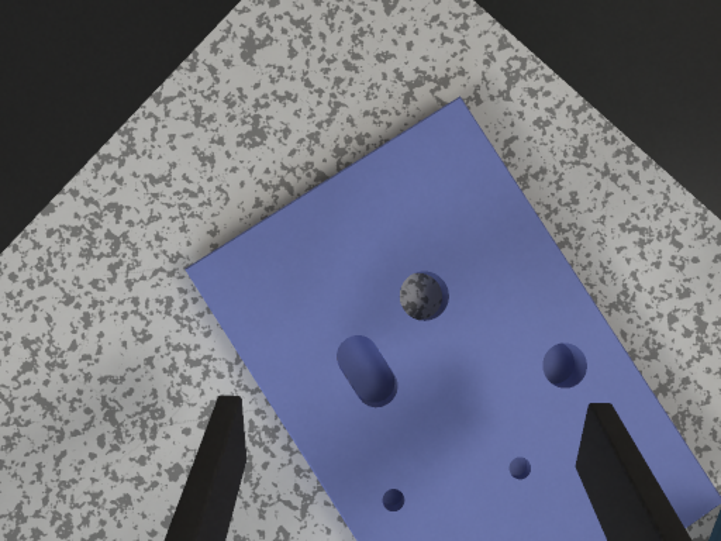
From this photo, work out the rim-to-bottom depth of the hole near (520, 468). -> roughly 0.003 m
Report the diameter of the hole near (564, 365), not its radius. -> roughly 0.011 m
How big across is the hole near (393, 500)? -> roughly 0.005 m
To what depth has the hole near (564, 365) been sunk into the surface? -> roughly 0.008 m
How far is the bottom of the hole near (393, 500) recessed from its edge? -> roughly 0.005 m
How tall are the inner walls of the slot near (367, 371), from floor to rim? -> roughly 0.008 m
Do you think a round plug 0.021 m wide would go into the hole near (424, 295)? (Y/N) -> N
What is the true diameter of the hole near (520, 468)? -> roughly 0.005 m
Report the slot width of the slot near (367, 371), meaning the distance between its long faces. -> roughly 0.010 m
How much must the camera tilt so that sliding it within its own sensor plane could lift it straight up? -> roughly 86 deg
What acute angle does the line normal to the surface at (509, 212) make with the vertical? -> roughly 0 deg
